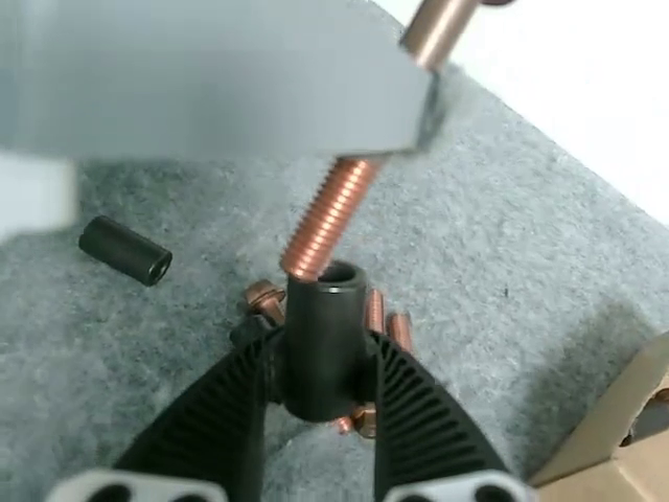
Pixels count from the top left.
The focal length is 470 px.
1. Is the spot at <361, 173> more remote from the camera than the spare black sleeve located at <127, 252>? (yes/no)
no
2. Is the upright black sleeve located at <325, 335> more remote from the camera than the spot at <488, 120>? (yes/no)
no
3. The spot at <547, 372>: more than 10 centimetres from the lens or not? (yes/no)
yes
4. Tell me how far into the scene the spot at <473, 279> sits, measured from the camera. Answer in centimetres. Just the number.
27.5
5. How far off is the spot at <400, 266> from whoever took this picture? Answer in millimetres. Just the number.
261
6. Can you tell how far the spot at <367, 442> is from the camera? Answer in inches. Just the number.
7.5
